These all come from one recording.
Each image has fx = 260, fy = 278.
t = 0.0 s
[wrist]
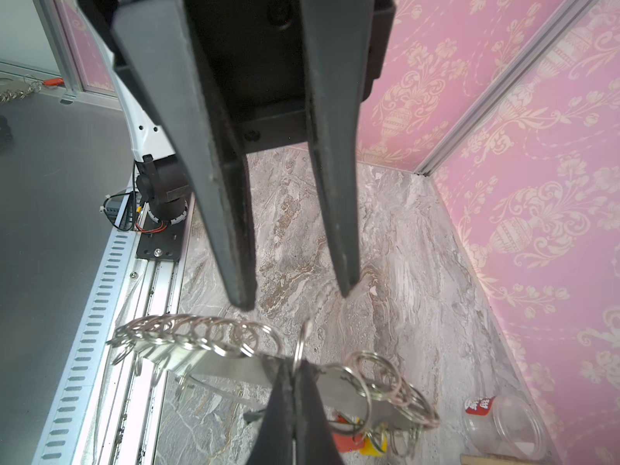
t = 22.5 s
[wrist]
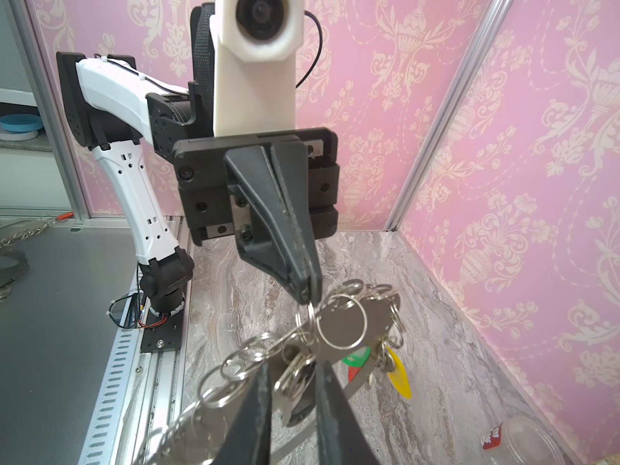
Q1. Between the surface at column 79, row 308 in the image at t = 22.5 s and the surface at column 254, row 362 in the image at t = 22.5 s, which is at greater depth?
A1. the surface at column 79, row 308 in the image at t = 22.5 s

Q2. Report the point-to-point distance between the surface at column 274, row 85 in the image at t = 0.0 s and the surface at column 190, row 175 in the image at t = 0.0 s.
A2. 2.2 inches

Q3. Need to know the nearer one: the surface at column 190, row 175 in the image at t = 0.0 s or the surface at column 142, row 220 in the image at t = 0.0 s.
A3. the surface at column 190, row 175 in the image at t = 0.0 s

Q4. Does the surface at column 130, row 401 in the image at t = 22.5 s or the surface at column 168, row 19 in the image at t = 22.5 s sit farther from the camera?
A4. the surface at column 168, row 19 in the image at t = 22.5 s

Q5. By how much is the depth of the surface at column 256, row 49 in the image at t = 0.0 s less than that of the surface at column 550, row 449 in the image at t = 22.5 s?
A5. 14.8 inches

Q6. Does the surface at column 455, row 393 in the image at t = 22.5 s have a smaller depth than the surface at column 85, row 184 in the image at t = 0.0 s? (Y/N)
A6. N

